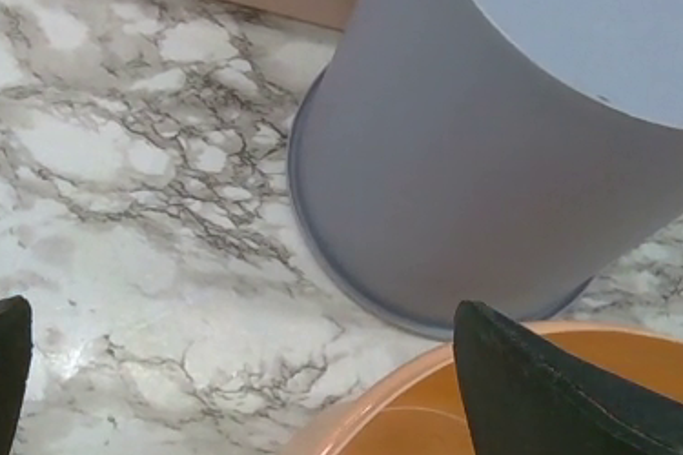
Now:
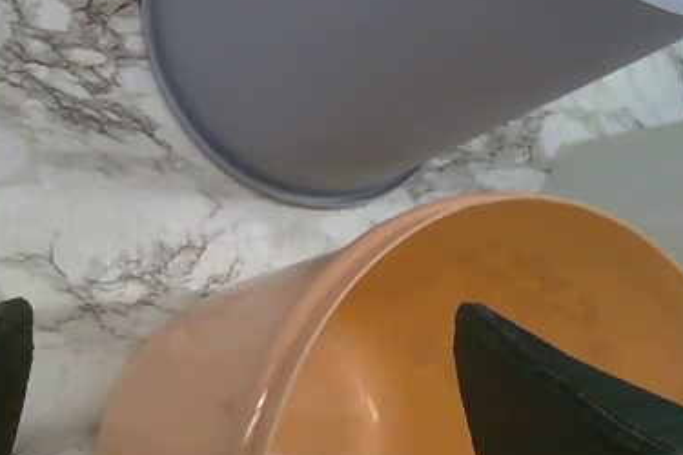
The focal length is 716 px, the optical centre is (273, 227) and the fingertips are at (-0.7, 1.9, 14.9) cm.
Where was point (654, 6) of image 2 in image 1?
[666, 126]
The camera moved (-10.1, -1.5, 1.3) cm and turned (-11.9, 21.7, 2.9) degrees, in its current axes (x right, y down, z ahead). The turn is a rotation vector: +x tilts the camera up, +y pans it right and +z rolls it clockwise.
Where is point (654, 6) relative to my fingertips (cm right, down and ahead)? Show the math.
In image 1: (666, 126)
Lens distortion: small
Corrected for the turn = (666, 126) rotated by (11.9, -21.7, -2.9) degrees = (363, -24)
Shift in x = 363 - 654 = -291 px
Pixels from centre = 363 - 273 = 90 px
Depth = (focal length * move right - pixels from centre * move ahead) / shift = (716 * (-10.1) - 90 * 1.3) / (-291) = (-7231.6 - 117) / (-291) = -7348.6 / (-291) = 25.3 cm
Right of the camera: about 13.6 cm
Down from the camera: about -7.9 cm
Offset = (right, down, depth) - fingertips = (13.6, -7.9, 25.3) - (-0.7, 1.9, 14.9) = (14.3, -9.8, 10.4) cm
Between the fingers? no
